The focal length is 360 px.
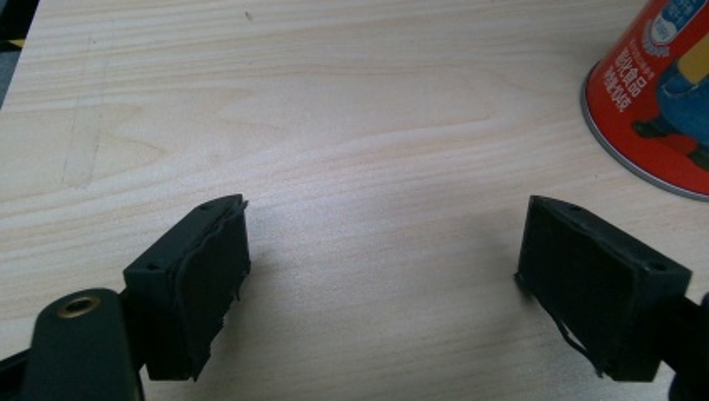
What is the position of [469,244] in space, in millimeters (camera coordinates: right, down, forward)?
(35, 13, 108)

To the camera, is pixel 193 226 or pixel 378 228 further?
pixel 378 228

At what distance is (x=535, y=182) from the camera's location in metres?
0.120

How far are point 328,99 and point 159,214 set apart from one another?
7.0cm

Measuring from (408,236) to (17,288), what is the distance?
0.110 m

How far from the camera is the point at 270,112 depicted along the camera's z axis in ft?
0.433

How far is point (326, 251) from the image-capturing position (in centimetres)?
10.6

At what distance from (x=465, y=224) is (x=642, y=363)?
2.24 inches

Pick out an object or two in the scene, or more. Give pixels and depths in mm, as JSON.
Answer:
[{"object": "red chip can", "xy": [659, 92], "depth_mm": 106}]

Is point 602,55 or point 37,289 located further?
point 602,55

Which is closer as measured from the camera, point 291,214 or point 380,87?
point 291,214

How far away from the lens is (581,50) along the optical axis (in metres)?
0.152

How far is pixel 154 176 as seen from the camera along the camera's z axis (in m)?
0.117

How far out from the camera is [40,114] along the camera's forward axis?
129 mm

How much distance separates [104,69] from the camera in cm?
14.1

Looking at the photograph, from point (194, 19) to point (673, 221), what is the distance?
19.6 centimetres

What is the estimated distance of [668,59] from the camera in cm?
10.1

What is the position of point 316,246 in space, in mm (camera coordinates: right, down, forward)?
(-11, 14, 107)
